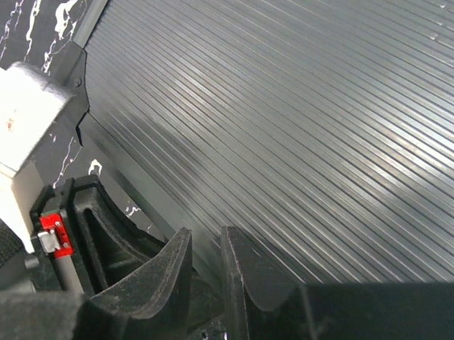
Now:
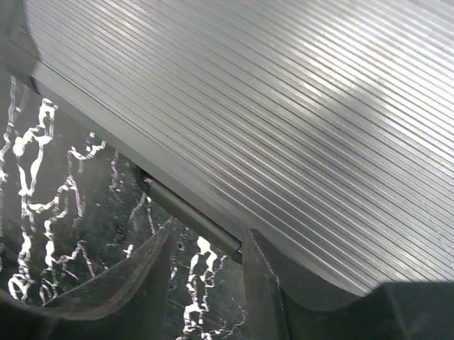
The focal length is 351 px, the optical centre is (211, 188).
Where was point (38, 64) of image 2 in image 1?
[86, 117]
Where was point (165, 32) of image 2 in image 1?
[219, 95]
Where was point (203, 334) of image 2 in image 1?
out of view
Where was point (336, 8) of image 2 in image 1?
[430, 84]
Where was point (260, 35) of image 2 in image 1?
[327, 107]
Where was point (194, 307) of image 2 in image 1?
out of view
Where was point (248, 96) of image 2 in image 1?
[305, 175]
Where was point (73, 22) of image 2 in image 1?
[128, 79]
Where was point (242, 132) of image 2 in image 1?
[292, 217]
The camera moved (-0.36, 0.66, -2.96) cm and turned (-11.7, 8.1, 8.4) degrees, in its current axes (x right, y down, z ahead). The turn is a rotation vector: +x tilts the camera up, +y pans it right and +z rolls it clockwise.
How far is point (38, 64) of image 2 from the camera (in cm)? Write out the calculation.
In image 1: (86, 117)
Lens distortion: small
With the camera's turn undone = (86, 117) rotated by (11.7, -8.1, -8.4) degrees = (0, 57)
Shift in x = 0 - 38 = -38 px
Pixels from centre = 0 - 211 = -211 px
Depth = (focal length · move right - pixels from centre · move ahead) / shift = (351 · (-0.36) - (-211) · (-2.96)) / (-38) = (-126.36 - 624.56) / (-38) = -750.92 / (-38) = 19.8 cm
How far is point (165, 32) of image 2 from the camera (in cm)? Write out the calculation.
In image 1: (219, 95)
Lens distortion: small
With the camera's turn undone = (219, 95) rotated by (11.7, -8.1, -8.4) degrees = (147, 15)
Shift in x = 147 - 165 = -18 px
Pixels from centre = 147 - 211 = -64 px
Depth = (focal length · move right - pixels from centre · move ahead) / shift = (351 · (-0.36) - (-64) · (-2.96)) / (-18) = (-126.36 - 189.44) / (-18) = -315.8 / (-18) = 17.5 cm
